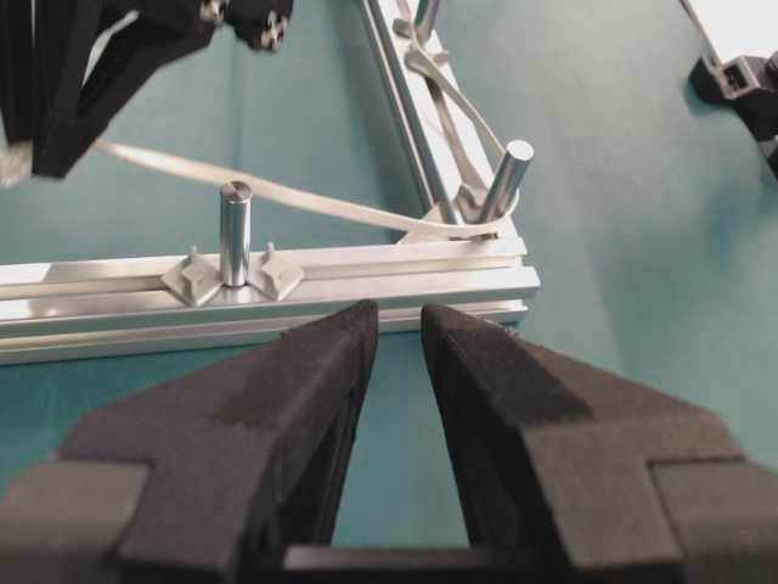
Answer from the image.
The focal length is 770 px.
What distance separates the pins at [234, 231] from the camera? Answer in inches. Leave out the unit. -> 12.0
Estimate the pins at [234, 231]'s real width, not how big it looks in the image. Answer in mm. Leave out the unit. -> 12
